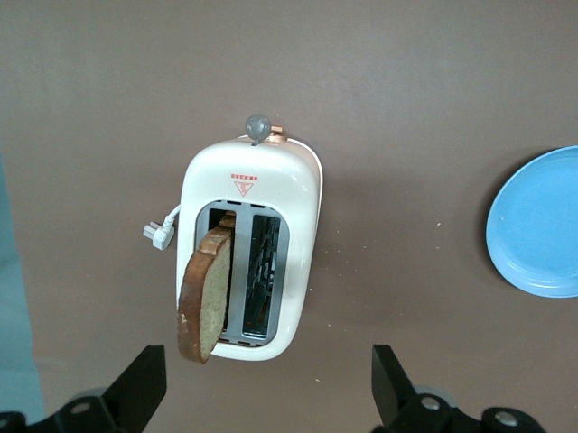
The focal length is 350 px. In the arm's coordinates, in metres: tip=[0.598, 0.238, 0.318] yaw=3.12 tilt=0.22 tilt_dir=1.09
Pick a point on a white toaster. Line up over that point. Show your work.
White toaster: pixel (298, 181)
Where the gripper would land: (298, 236)
Offset right in the image ≈ 0.000 m
Offset up in the image ≈ 0.050 m
Image right, in the arm's axes = (cos(yaw), sin(yaw)) = (cos(3.12), sin(3.12)) = (-1.000, 0.022)
Image up, in the arm's axes = (-sin(yaw), cos(yaw)) = (-0.022, -1.000)
Move = offset right · image right + offset up · image up = 0.000 · (-1.000, 0.022) + 0.050 · (-0.022, -1.000) = (-0.001, -0.050) m
Target = tip + move = (0.598, 0.238) + (-0.001, -0.050) = (0.597, 0.188) m
Distance to move = √((-0.001)² + (-0.050)²) = 0.050 m
Already lined up (within 0.02 m)? 0.050 ≥ 0.02, so no
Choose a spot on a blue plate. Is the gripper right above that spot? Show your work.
Blue plate: pixel (538, 225)
Where the gripper would land: (298, 236)
Offset right in the image ≈ 0.304 m
Offset up in the image ≈ -0.035 m (measured parallel to the ground, though from here the point appears above the landing spot)
Image right, in the arm's axes = (cos(yaw), sin(yaw)) = (cos(3.12), sin(3.12)) = (-1.000, 0.022)
Image up, in the arm's axes = (-sin(yaw), cos(yaw)) = (-0.022, -1.000)
Move = offset right · image right + offset up · image up = 0.304 · (-1.000, 0.022) + (-0.035) · (-0.022, -1.000) = (-0.303, 0.042) m
Target = tip + move = (0.598, 0.238) + (-0.303, 0.042) = (0.295, 0.280) m
Distance to move = √((-0.303)² + 0.042²) = 0.306 m
Lined up (within 0.02 m)? 0.306 ≥ 0.02, so no
